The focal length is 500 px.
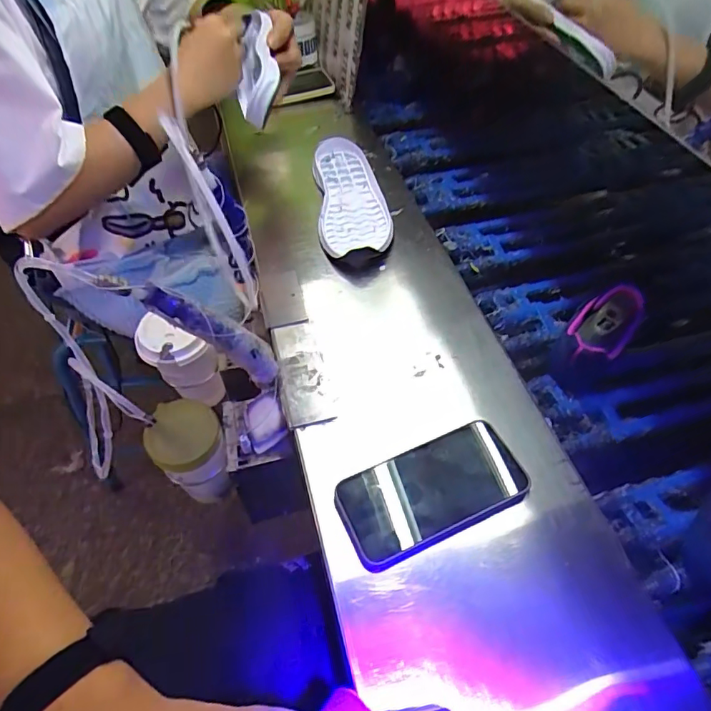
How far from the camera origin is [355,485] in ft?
1.42

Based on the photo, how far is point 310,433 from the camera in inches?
19.60

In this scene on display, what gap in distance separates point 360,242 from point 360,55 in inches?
15.94

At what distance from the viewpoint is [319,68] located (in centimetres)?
104.2

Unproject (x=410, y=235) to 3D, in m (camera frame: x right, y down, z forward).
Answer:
(0.076, -0.165, 0.685)

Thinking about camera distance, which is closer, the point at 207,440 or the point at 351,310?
the point at 207,440

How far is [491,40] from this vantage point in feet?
3.88

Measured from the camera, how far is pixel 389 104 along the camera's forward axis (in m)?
0.99

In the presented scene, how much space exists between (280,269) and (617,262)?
47.1cm

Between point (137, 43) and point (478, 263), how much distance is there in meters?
0.52

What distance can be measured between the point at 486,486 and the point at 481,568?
241 mm

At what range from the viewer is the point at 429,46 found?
967 mm

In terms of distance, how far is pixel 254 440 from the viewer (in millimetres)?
532

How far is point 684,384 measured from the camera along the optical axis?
570mm

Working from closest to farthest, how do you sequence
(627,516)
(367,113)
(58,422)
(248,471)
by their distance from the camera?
(627,516) < (248,471) < (367,113) < (58,422)

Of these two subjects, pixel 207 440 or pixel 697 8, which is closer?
pixel 207 440

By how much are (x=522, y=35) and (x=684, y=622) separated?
4.196 feet

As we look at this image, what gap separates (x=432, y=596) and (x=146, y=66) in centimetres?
78.7

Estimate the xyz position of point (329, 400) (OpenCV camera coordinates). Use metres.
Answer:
(-0.027, 0.047, 0.512)

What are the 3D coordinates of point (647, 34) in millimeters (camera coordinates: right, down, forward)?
(420, -461, 715)

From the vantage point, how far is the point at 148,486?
4.255ft

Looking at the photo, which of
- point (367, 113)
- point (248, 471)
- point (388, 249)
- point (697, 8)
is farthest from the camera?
point (367, 113)

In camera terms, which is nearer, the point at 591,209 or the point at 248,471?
the point at 248,471
